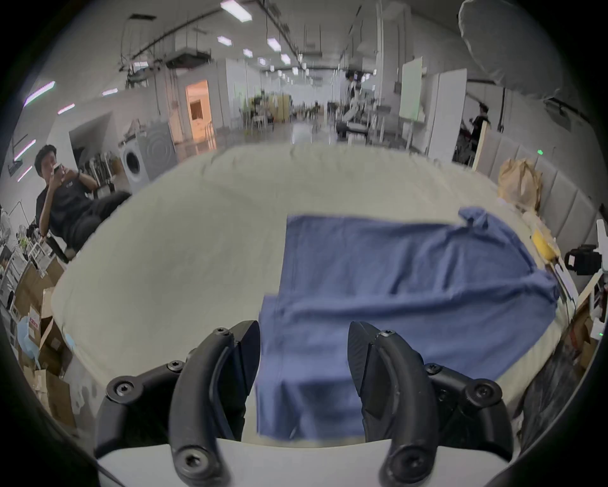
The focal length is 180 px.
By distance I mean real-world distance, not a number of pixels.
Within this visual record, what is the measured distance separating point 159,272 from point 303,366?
0.28m

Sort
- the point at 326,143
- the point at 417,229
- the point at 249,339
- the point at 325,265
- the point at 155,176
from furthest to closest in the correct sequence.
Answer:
the point at 155,176 > the point at 326,143 > the point at 417,229 > the point at 325,265 > the point at 249,339

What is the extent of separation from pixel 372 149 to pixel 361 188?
56.8 cm

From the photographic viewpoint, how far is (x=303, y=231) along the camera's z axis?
316mm

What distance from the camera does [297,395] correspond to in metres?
0.14

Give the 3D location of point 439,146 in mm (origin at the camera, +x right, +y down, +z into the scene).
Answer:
(2352, -1698, 2262)

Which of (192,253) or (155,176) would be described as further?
(155,176)

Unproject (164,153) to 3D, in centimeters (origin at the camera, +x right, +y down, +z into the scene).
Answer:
(-182.8, -118.5, 169.0)

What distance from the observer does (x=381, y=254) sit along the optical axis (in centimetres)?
27.4

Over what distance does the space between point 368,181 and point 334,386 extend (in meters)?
0.50

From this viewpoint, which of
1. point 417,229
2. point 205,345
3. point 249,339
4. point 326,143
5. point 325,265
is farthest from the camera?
point 326,143

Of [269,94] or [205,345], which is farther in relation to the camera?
[269,94]

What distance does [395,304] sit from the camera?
0.667ft

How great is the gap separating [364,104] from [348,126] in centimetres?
64.1

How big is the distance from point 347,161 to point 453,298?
602mm

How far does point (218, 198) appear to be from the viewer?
1.401 feet

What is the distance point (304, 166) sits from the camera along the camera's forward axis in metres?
0.59

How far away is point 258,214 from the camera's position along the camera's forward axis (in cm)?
36.2

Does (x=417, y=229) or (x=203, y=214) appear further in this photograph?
(x=203, y=214)

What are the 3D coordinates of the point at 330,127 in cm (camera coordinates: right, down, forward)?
(75.5, -341.0, 455.4)

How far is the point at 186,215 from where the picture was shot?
37.7 cm

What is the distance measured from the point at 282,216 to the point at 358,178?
0.956 feet

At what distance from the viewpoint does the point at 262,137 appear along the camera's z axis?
13.239 feet
